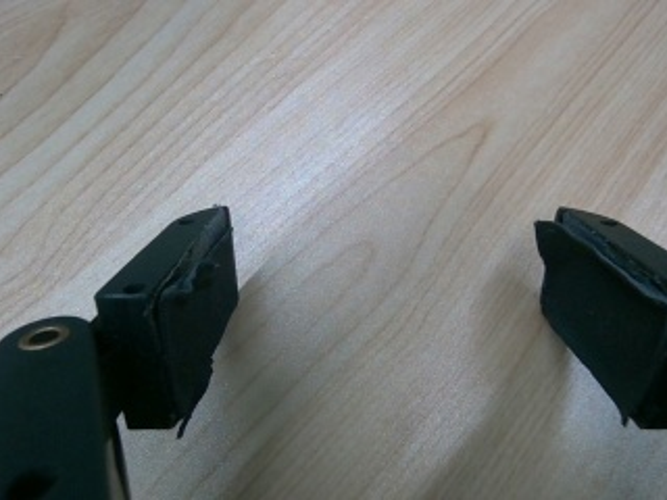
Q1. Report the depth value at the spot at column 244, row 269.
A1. 108 mm.

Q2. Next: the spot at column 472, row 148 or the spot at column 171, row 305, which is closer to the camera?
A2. The spot at column 171, row 305.

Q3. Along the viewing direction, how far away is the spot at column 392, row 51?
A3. 137 mm.

